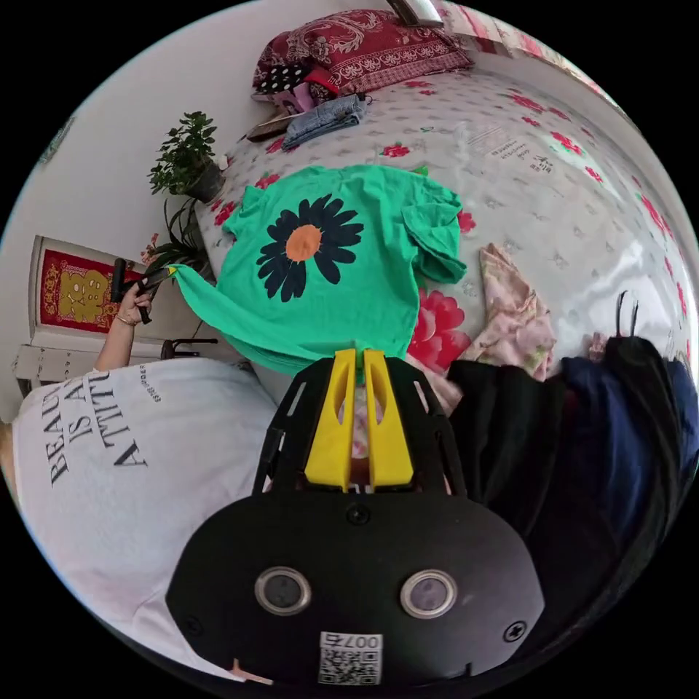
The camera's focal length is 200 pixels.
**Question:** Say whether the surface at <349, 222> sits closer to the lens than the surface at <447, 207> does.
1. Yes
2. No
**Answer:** 2

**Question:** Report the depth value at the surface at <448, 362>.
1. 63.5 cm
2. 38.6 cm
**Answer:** 2

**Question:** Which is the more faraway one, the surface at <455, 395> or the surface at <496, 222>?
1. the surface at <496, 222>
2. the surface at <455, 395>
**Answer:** 1

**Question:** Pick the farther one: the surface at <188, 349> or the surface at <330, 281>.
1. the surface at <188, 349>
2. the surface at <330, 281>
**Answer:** 1

